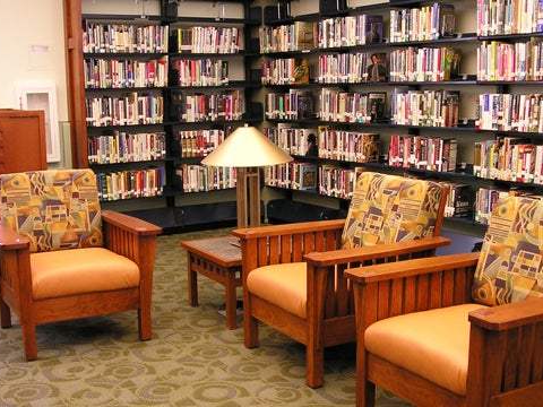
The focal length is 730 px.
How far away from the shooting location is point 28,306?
12.3 feet

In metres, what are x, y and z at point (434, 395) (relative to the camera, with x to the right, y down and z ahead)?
(0.58, 0.68, 2.58)

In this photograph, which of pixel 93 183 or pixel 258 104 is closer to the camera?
pixel 93 183

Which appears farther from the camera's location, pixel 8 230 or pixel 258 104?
pixel 258 104

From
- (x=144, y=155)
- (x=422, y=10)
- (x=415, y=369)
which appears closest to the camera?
(x=415, y=369)

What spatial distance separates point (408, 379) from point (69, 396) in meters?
1.61

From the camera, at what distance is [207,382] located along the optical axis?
3.52 m

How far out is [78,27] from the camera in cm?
652

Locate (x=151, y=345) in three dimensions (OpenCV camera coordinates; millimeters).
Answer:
(-666, 785, 4050)

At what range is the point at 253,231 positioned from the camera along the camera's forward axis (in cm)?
385

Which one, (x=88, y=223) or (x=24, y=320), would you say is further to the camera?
(x=88, y=223)

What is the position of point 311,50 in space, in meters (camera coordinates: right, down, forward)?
(0.38, -1.47, 6.96)

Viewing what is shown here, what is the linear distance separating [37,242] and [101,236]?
38 cm

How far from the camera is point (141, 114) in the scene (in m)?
7.05

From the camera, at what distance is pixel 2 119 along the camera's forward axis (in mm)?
5575

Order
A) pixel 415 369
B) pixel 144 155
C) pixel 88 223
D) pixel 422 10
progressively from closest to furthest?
pixel 415 369 < pixel 88 223 < pixel 422 10 < pixel 144 155

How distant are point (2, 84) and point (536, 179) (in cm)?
462

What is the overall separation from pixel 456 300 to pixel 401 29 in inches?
131

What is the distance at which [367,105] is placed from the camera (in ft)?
20.7

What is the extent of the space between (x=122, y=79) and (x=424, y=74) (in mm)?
2881

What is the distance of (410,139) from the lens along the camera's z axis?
5.85 m

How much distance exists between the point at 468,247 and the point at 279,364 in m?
1.84

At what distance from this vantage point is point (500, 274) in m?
2.97
